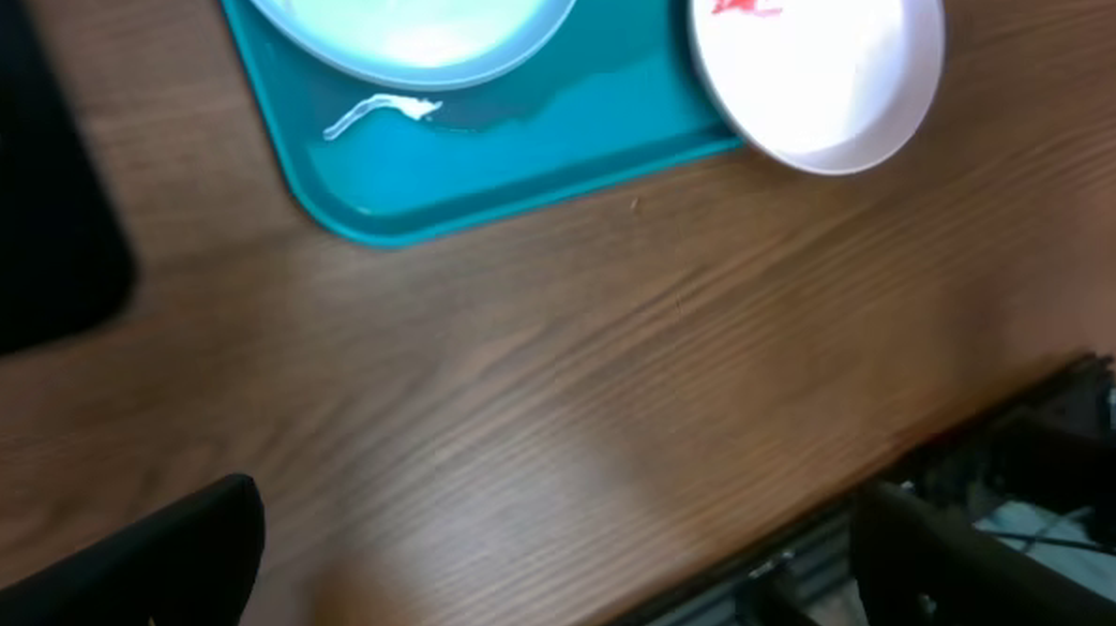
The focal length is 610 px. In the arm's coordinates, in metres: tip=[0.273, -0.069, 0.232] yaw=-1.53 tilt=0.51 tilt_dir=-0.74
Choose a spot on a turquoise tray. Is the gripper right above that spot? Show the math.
Turquoise tray: at (599, 115)
Where the gripper would land: (386, 309)
Gap right in the picture: about 0.119 m
Gap up in the picture: about 0.108 m
Picture right, in the arm's axes = (cos(yaw), sin(yaw)) = (cos(-1.53), sin(-1.53)) = (0.041, -0.999)
Picture up, in the arm's axes = (-sin(yaw), cos(yaw)) = (0.999, 0.041)
Move = gap right * picture right + gap up * picture up = 0.119 * (0.041, -0.999) + 0.108 * (0.999, 0.041) = (0.113, -0.114) m
New position = tip + move = (0.273, -0.069) + (0.113, -0.114) = (0.386, -0.183) m
Distance to move = sqrt(0.113^2 + (-0.114)^2) = 0.161 m
Lined up (within 0.02 m)? 0.161 >= 0.02, so no
